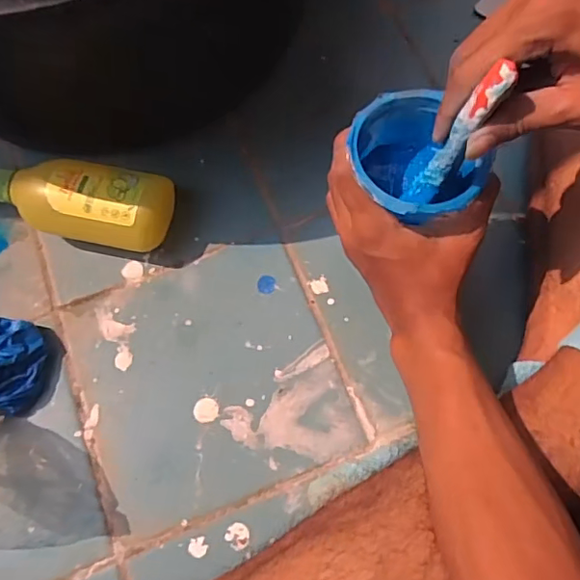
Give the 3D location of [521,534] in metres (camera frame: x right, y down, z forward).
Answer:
(0.107, 0.112, 0.255)

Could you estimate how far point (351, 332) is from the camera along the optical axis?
1.512 feet

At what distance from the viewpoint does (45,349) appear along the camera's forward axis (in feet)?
1.491

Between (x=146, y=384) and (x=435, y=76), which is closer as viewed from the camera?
(x=146, y=384)

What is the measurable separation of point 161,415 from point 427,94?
1.024ft

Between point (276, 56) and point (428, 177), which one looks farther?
point (276, 56)

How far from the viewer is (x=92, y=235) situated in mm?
458

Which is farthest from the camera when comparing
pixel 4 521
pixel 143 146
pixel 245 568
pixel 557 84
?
pixel 143 146

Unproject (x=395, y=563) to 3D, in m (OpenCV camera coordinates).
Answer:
(0.055, 0.142, 0.291)

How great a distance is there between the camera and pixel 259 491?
1.391 feet

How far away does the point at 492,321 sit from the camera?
0.438 meters

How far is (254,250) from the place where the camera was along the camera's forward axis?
48.8cm

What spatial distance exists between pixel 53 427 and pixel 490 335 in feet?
1.159

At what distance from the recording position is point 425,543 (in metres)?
0.298

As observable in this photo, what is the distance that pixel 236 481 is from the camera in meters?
0.427

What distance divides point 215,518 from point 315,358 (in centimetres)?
14.1

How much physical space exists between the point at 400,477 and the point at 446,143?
0.651 ft

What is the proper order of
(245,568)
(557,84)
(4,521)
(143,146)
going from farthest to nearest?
(143,146)
(4,521)
(245,568)
(557,84)

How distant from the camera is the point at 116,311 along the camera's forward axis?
47.4 centimetres

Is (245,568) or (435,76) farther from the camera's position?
(435,76)

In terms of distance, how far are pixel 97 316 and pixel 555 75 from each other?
0.383 m

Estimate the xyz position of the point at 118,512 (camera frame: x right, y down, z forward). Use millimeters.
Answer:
(-127, 165, 425)

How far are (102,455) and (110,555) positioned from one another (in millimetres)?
70
